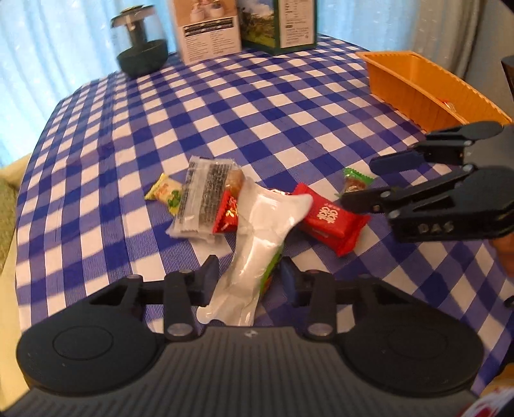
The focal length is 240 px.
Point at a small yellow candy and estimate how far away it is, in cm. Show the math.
Pixel: (163, 192)
Endpoints: (162, 203), (176, 180)
Apparent size = √((176 − 162)² + (203 − 180)²) = 27 px
Real size ≈ 2.6 cm
Distance from the camera = focal length × real size / apparent size = 240 × 2.6 / 27 = 23.1 cm
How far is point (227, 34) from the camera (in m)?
0.434
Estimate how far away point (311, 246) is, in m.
0.186
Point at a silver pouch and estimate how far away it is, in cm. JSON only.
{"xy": [263, 231], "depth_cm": 15.2}
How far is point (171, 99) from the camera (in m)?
0.343
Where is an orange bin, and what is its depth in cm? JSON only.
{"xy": [417, 89], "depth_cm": 23.1}
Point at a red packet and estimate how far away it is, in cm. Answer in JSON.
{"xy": [331, 218], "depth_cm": 17.2}
